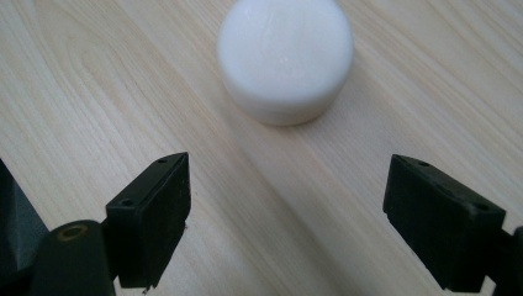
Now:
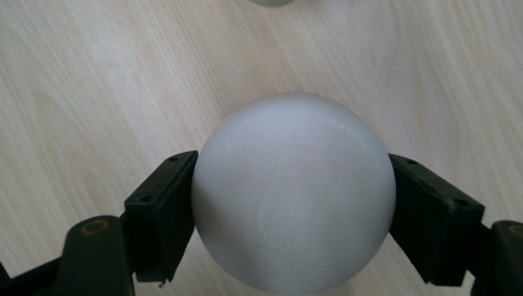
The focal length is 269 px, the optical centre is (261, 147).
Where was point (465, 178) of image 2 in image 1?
out of view
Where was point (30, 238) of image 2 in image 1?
[29, 125]
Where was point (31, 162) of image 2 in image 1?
[30, 53]
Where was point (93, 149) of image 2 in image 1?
[88, 30]
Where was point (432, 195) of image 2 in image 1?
on the gripper
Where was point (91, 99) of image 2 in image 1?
out of view
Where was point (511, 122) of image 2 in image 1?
out of view
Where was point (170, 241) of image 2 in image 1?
on the gripper
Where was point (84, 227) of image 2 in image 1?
on the gripper
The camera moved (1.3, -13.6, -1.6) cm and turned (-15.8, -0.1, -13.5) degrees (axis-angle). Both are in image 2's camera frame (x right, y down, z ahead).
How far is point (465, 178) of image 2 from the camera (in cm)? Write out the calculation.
In image 1: out of view, so can't triangulate
Estimated depth ≈ 15.0 cm
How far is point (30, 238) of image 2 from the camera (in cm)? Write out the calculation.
In image 1: (29, 125)
Lens distortion: small
Corrected for the turn = (29, 125) rotated by (15.8, 0.1, 13.5) degrees = (30, -13)
Parallax in y = -13 − 238 = -251 px
Pixels from centre = -13 − 147 = -160 px
Depth = (focal length × move down − pixels from centre × move ahead) / parallax = (269 × (-13.6) − (-160) × (-1.6)) / (-251) = (-3658.4 − 256) / (-251) = -3914.4 / (-251) = 15.6 cm
